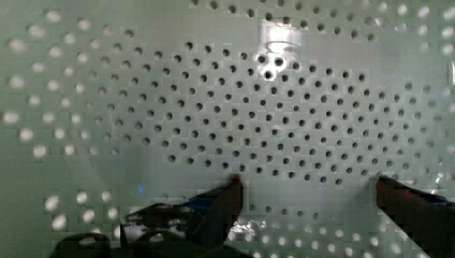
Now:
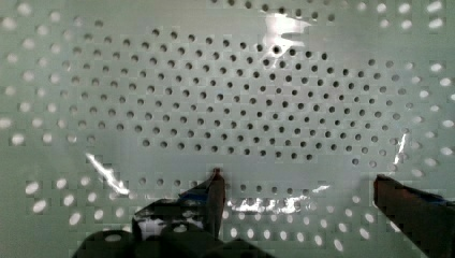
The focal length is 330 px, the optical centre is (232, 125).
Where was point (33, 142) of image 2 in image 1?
out of view
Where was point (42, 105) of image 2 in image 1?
out of view
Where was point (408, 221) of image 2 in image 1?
on the gripper
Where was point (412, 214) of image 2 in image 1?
on the gripper
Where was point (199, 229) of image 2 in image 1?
on the gripper
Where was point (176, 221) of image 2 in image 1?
on the gripper
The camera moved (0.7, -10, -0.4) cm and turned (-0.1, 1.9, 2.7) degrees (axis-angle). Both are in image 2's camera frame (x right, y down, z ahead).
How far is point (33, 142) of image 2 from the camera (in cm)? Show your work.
In image 1: out of view, so can't triangulate
Depth ~ 17.0 cm
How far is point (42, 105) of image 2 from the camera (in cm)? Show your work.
In image 1: out of view, so can't triangulate
Depth ~ 16.9 cm
